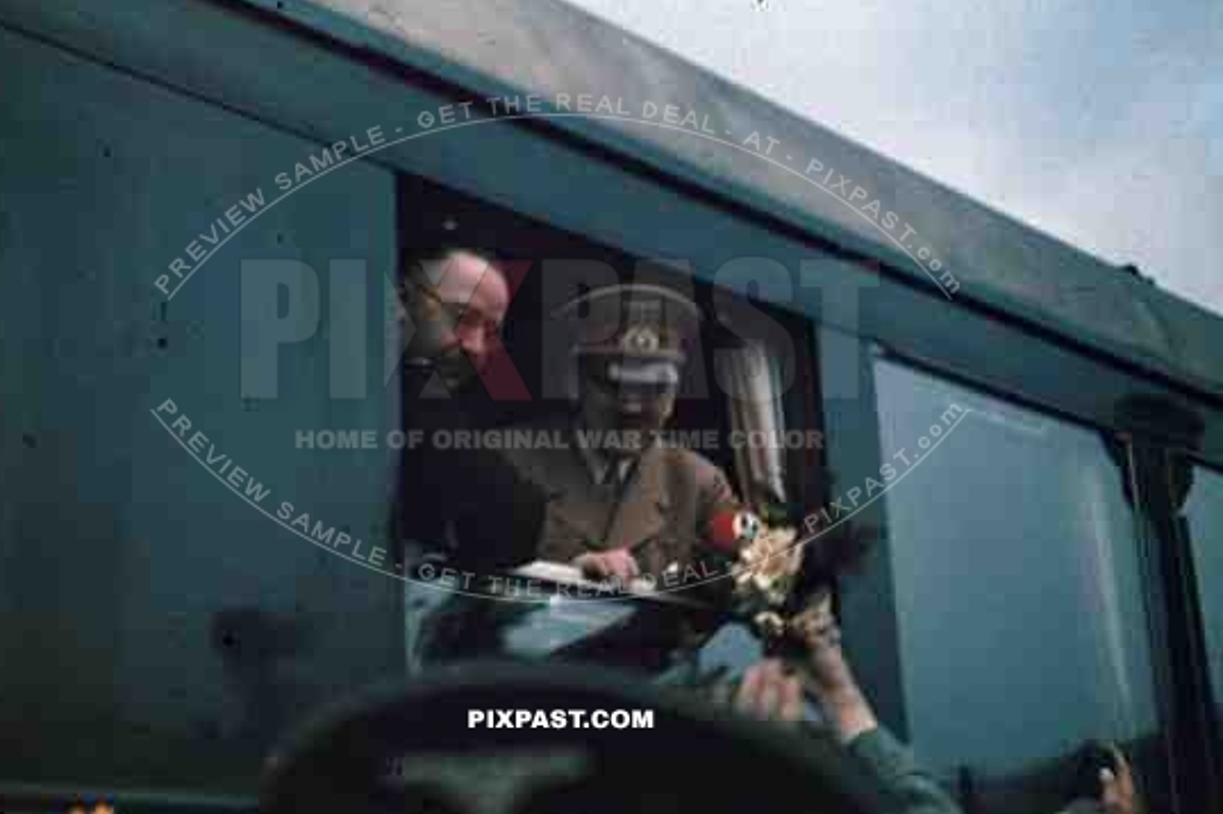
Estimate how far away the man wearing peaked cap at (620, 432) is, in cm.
251.6
